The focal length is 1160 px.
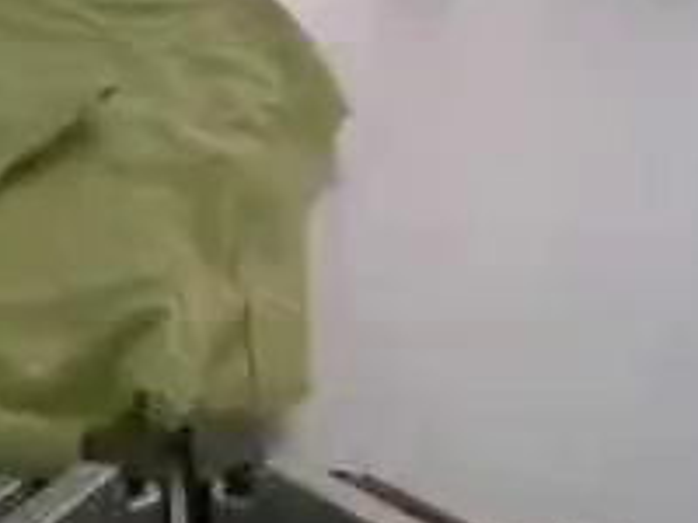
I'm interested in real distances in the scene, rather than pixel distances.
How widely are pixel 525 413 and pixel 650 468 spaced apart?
0.029 m

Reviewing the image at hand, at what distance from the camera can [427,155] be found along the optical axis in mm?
372

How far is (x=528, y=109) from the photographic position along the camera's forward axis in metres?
0.404

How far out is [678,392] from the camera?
294 millimetres

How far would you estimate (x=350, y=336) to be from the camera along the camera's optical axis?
0.294 meters

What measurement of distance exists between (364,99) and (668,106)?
0.105 metres

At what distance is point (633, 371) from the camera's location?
0.298 metres

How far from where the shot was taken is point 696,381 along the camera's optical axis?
0.298m

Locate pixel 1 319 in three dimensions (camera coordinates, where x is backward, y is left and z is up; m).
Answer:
(-0.278, 0.086, -0.014)

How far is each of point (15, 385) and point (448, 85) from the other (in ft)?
0.694

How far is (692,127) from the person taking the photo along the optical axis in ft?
1.329

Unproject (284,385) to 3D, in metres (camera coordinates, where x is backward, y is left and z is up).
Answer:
(-0.266, 0.015, -0.028)

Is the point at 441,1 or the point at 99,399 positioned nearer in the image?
the point at 99,399

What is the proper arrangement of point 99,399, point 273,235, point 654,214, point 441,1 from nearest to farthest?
point 99,399 → point 273,235 → point 654,214 → point 441,1

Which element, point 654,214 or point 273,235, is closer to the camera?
point 273,235

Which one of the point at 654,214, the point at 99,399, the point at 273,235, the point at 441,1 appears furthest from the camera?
the point at 441,1

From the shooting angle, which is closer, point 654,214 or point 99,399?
point 99,399

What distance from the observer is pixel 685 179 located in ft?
1.241

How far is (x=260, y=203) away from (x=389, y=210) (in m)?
0.038

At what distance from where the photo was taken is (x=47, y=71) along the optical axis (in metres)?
0.388

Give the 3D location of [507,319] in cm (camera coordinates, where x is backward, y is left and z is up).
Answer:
(-30.8, -3.9, -1.4)

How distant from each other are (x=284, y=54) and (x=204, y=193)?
0.304 feet

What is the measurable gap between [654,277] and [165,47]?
0.186 m
